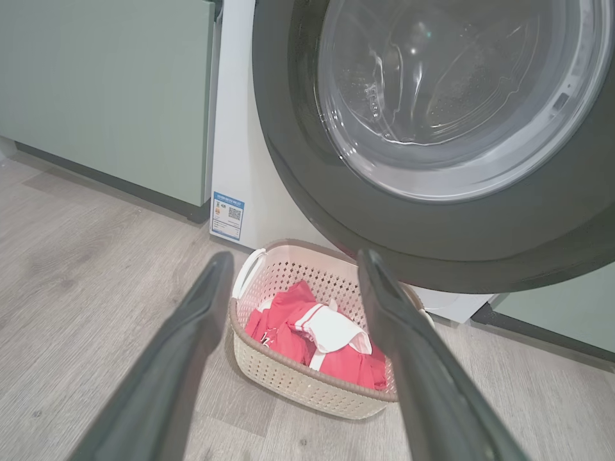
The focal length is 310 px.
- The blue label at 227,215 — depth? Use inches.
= 26.9
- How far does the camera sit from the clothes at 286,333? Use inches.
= 19.9
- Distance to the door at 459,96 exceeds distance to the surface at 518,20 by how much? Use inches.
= 3.2
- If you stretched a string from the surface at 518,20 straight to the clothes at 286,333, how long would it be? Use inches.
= 21.1
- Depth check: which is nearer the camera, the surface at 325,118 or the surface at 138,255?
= surface at 325,118
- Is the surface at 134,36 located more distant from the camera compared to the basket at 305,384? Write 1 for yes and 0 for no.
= 1
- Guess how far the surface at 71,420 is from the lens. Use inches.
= 16.7
